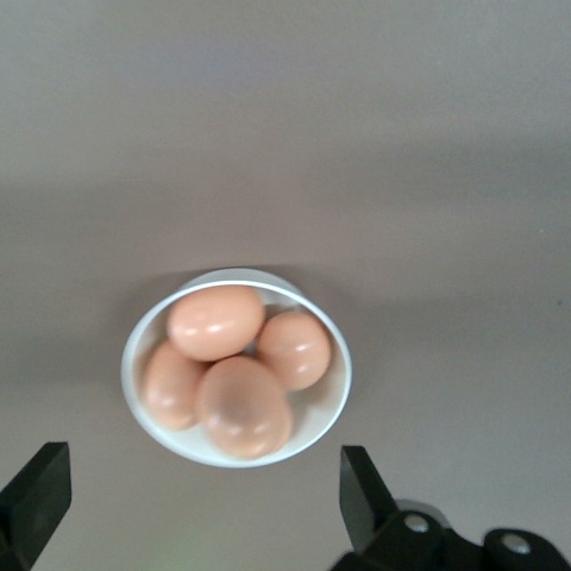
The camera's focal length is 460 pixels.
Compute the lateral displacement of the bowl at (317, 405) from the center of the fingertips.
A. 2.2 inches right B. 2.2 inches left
A. 2.2 inches right
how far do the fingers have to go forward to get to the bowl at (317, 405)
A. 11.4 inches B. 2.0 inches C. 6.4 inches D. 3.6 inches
D. 3.6 inches
